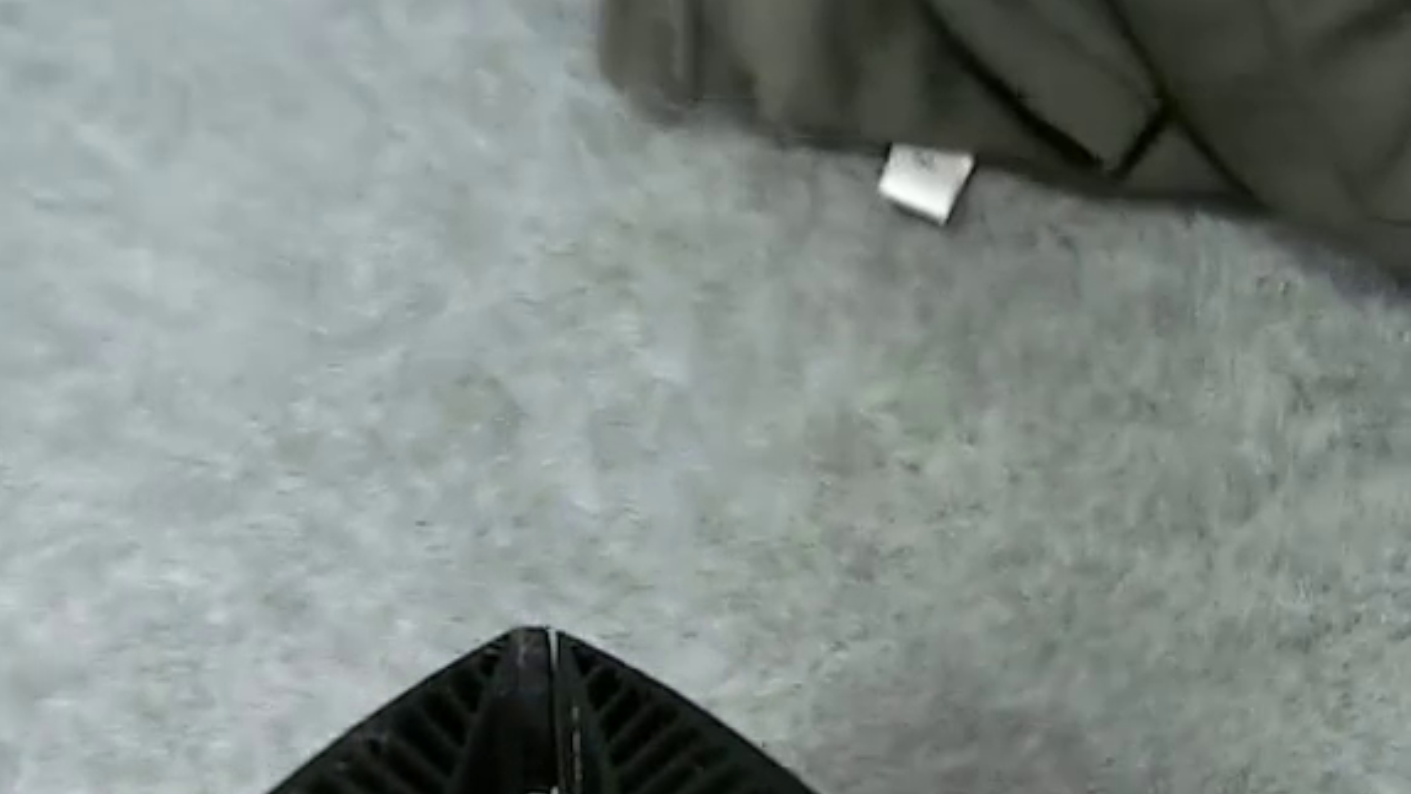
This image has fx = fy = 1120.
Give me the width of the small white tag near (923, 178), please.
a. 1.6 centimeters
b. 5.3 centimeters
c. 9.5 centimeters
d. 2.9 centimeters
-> a
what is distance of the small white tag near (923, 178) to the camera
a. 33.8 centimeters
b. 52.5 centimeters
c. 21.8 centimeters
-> c
